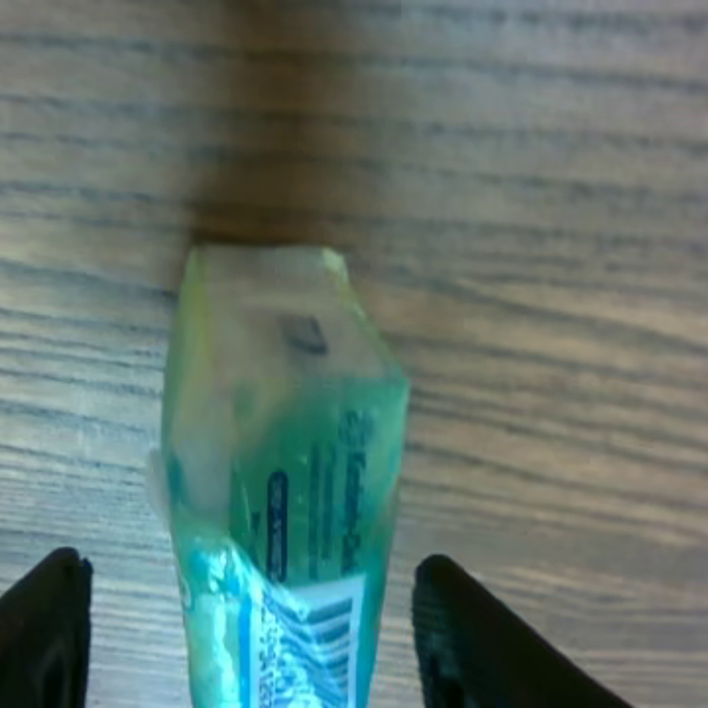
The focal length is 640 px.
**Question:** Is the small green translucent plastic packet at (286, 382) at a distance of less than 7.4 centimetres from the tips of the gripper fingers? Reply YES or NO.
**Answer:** YES

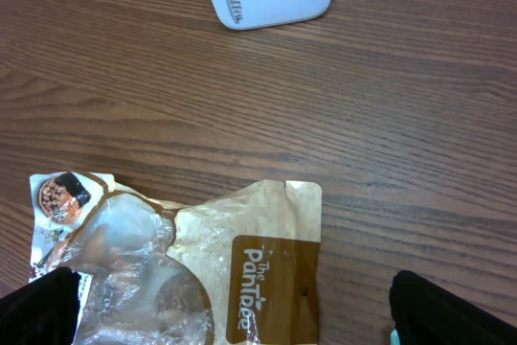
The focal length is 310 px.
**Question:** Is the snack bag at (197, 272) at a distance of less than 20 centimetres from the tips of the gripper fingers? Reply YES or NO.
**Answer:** YES

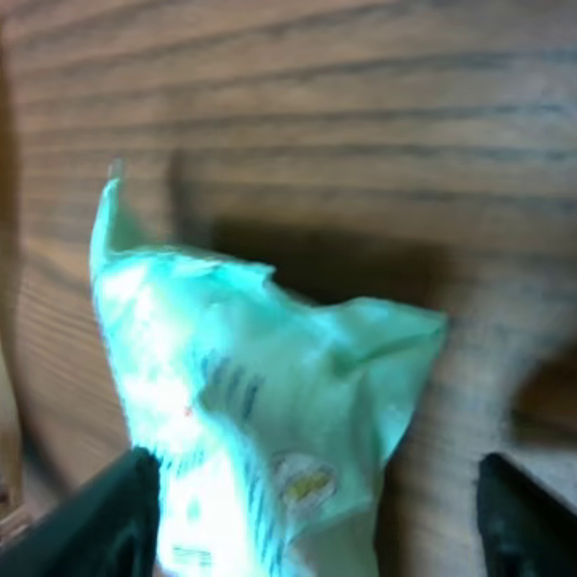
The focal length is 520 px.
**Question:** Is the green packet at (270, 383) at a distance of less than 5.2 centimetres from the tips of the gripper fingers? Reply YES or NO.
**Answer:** YES

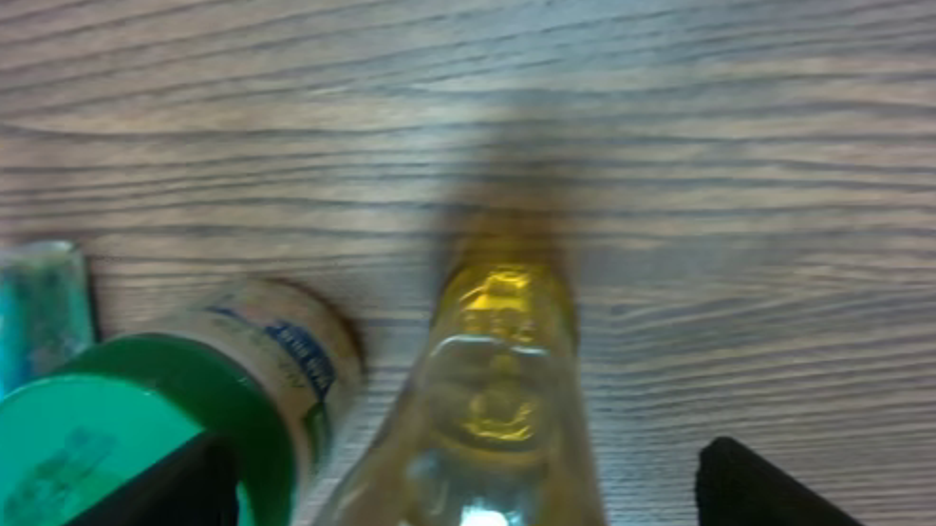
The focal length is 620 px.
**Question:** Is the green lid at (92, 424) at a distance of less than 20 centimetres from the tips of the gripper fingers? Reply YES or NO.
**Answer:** YES

